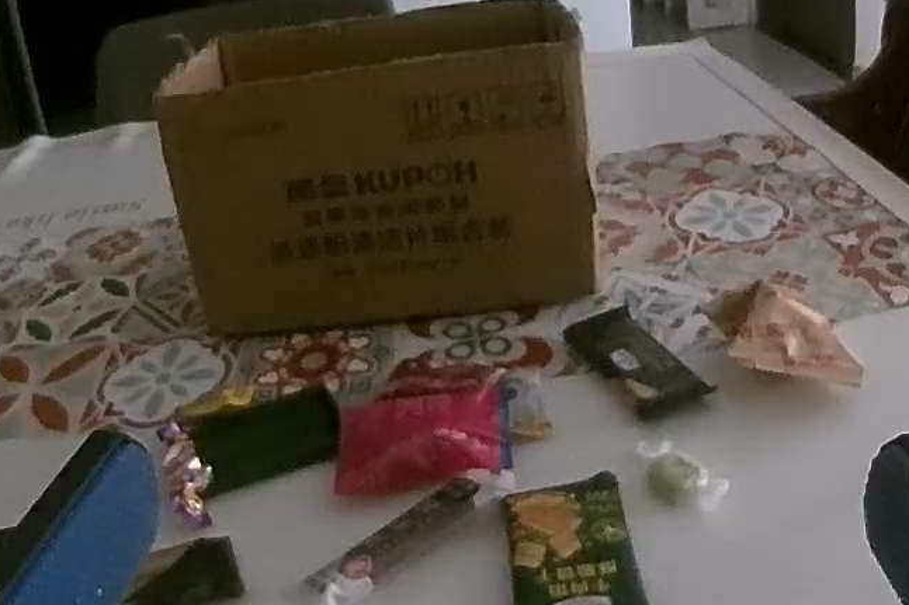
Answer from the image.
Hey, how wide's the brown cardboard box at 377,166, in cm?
22.6 centimetres.
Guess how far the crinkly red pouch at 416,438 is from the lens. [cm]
36.1 centimetres.
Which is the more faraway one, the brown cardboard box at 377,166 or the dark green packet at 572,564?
The brown cardboard box.
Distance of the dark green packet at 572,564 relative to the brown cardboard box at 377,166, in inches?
9.1 inches.
